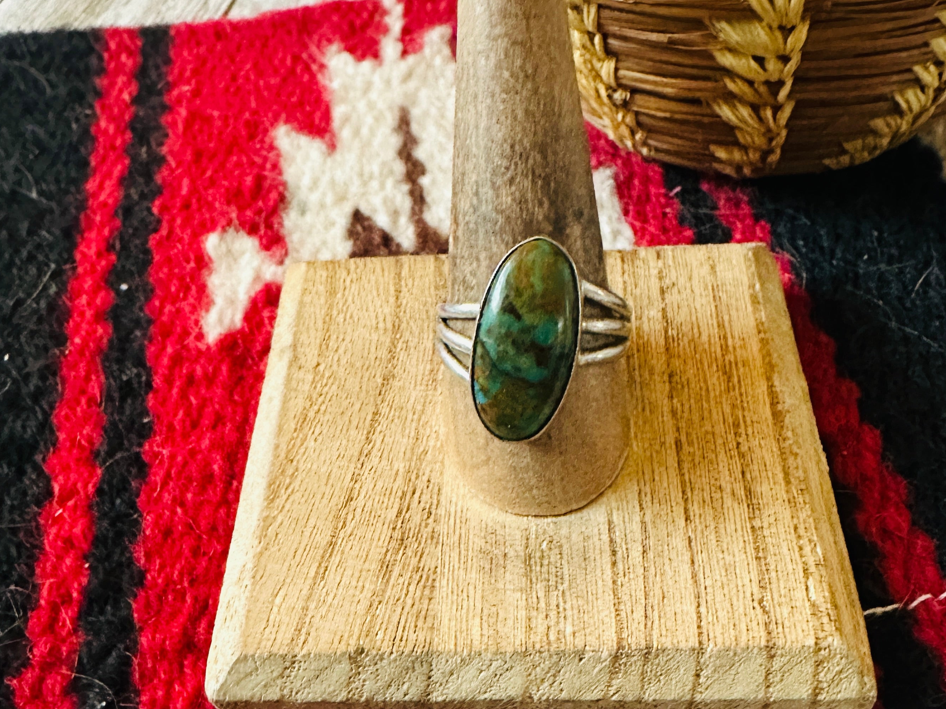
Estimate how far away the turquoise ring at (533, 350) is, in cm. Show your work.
Edges: (482, 425), (618, 294)
Physical size ≈ 2.0 cm
Size in the image = sqrt((618 - 482)^2 + (425 - 294)^2) = 189 px
Focal length ≈ 1220 px
Distance from the camera = focal length * physical size / size in the image = 1220 * 2.0 / 189 = 12.9 cm
